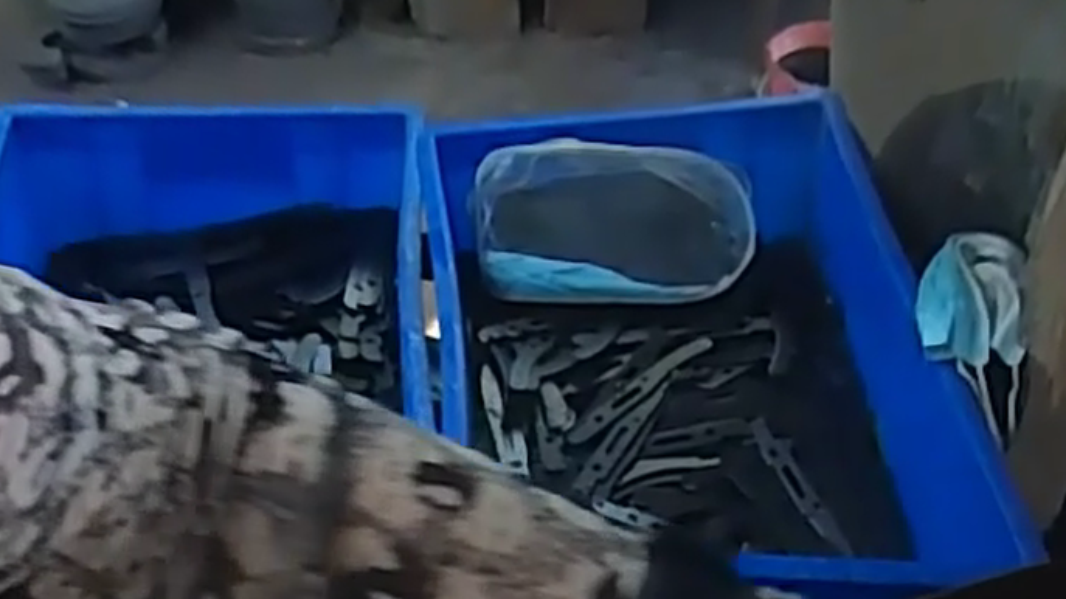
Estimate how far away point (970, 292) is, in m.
0.647
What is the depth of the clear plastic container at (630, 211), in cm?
82.6
